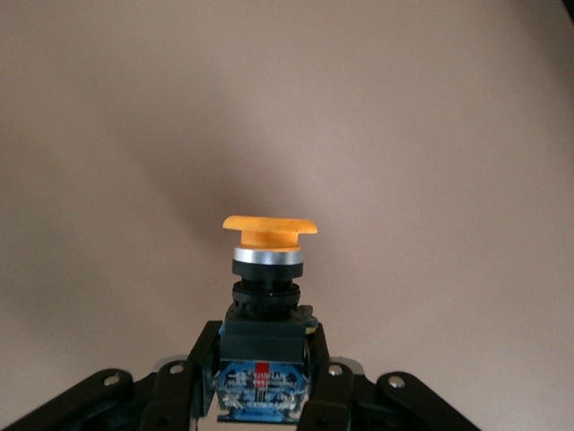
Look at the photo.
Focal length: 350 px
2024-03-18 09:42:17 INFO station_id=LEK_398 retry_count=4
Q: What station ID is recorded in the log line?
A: The station ID recorded in the log line is LEK_398.
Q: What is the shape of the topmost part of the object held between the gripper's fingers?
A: A flat, mushroom-like cap
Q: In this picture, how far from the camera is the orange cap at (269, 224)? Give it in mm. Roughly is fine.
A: The camera is 148 millimetres from the orange cap at (269, 224).
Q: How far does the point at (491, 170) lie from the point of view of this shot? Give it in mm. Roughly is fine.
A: Looks like 349 millimetres.
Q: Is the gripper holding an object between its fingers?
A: Yes, the gripper is holding an object between its fingers.
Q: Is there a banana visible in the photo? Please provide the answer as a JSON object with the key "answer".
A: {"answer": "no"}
